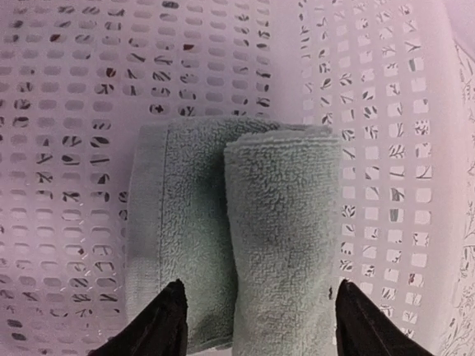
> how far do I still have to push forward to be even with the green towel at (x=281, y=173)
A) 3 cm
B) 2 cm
A
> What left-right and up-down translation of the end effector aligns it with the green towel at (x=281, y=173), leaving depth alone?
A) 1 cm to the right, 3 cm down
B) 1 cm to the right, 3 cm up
B
